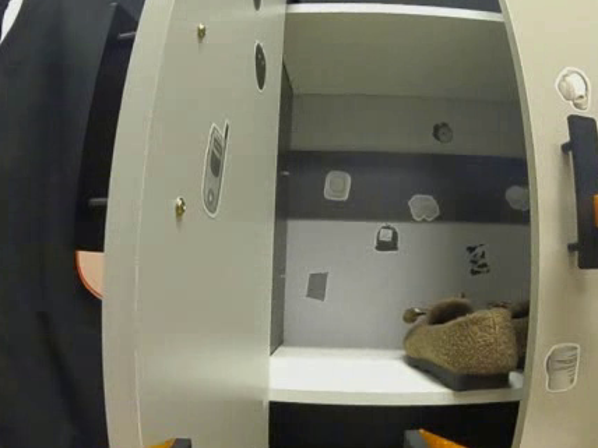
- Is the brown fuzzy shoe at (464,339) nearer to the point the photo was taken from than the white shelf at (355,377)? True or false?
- true
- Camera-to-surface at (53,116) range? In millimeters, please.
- 1021 millimeters
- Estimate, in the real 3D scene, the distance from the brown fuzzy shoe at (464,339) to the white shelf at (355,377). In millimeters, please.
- 152 millimeters
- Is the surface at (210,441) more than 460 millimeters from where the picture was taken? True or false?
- false
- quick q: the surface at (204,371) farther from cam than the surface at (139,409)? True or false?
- true
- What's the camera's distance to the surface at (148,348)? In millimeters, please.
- 177 millimeters
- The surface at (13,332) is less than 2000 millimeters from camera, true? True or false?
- true
